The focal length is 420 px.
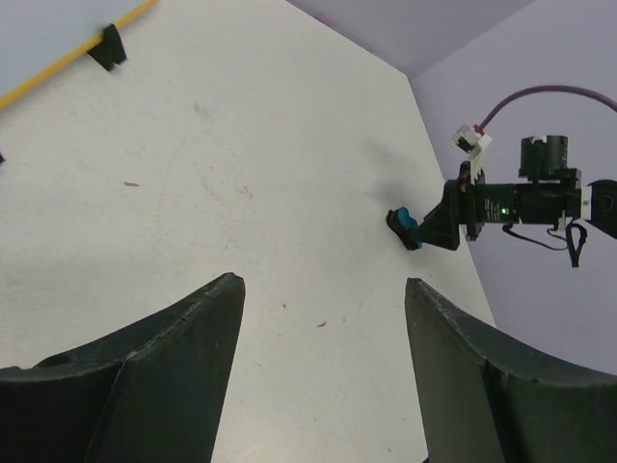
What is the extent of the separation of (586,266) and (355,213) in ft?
1.610

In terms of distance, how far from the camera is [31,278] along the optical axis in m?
0.283

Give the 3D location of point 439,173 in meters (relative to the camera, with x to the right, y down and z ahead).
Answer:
(0.285, -0.127, 0.893)

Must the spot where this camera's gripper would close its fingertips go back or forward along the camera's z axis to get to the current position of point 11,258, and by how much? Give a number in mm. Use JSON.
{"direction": "forward", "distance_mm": 130}

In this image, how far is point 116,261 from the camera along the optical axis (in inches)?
12.85

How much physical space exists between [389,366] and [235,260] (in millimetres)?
254

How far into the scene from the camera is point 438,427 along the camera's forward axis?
96 mm

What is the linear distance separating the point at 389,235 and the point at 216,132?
31.5 centimetres

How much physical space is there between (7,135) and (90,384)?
1.029 feet

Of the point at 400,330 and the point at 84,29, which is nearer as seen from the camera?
the point at 84,29

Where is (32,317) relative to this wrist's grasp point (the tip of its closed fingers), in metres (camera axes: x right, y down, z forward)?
(-0.181, 0.036, 0.126)

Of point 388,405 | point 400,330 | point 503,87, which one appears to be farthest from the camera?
point 503,87

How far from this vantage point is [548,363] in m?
0.073

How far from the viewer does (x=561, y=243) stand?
30.58 inches

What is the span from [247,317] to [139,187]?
15.0cm

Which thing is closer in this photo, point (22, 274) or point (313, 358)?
point (22, 274)

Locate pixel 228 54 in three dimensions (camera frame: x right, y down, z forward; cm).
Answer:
(-9.6, -21.4, 51.2)

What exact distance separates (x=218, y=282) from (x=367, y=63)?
2.560 feet

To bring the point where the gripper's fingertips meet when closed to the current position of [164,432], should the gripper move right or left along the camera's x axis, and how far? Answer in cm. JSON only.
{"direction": "left", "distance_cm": 3.5}

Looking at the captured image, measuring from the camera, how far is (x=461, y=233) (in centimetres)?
85.8

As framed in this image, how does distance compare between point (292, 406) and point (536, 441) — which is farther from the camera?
point (292, 406)

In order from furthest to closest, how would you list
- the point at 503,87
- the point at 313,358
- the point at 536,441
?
the point at 503,87 → the point at 313,358 → the point at 536,441

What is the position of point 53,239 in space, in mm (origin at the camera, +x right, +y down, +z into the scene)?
(-177, 6, 301)

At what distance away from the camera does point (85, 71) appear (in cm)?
36.6

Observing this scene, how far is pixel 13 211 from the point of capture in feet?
0.952

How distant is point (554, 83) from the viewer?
2.589 feet

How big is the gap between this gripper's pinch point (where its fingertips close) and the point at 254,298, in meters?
0.271
